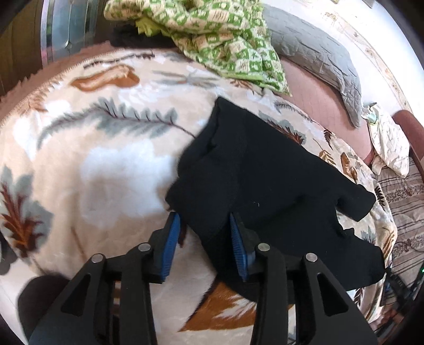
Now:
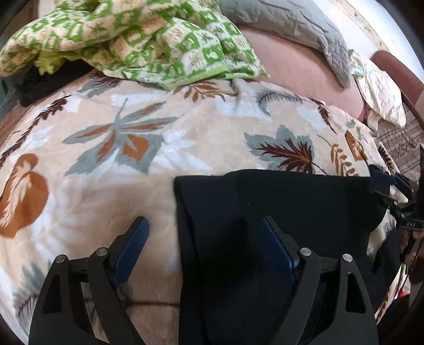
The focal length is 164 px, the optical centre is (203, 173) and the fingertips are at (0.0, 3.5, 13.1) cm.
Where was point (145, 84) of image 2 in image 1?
[208, 68]
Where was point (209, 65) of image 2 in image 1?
[251, 72]
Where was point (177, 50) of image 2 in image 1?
[234, 56]
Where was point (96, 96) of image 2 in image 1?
[176, 62]
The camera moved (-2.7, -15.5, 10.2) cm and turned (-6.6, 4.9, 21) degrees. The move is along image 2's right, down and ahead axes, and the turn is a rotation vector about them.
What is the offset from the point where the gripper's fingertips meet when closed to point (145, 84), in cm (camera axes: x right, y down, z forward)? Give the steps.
Same point in image 1: (208, 68)
Lens distortion: too large to triangulate
Depth ≈ 24.7 cm
Right of the camera ≈ -10.4 cm
Down from the camera ≈ -15.9 cm
Offset = (right, down, depth) − fingertips = (-10.4, -15.9, 24.7) − (0.0, 3.5, 13.1) = (-10.4, -19.4, 11.6) cm
Is that point where the fingertips would close? no
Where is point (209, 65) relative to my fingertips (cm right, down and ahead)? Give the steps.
Same point in image 1: (251, 72)
Lens distortion: too large to triangulate
Depth ≈ 24.7 cm
Right of the camera ≈ 1.0 cm
Down from the camera ≈ -19.4 cm
Offset = (right, down, depth) − fingertips = (1.0, -19.4, 24.7) − (0.0, 3.5, 13.1) = (1.0, -22.9, 11.6) cm
Is that point where the fingertips would close? no
